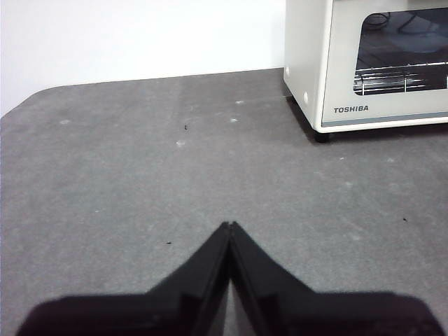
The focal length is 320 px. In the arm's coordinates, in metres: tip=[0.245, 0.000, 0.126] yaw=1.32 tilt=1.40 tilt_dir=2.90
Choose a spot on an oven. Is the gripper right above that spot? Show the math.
Oven: at (364, 62)
Where the gripper would land: below the picture
Gap right in the picture ≈ 0.147 m
Gap up in the picture ≈ 0.269 m
Picture right, in the arm's axes = (cos(yaw), sin(yaw)) = (cos(1.32), sin(1.32)) = (0.248, 0.969)
Picture up, in the arm's axes = (-sin(yaw), cos(yaw)) = (-0.969, 0.248)
Move = gap right × picture right + gap up × picture up = 0.147 × (0.248, 0.969) + 0.269 × (-0.969, 0.248) = (-0.224, 0.209) m
New position = tip + move = (0.245, 0.000) + (-0.224, 0.209) = (0.021, 0.209) m
Length of the move = √((-0.224)² + 0.209²) = 0.306 m
Lined up (within 0.02 m)? 0.306 ≥ 0.02, so no
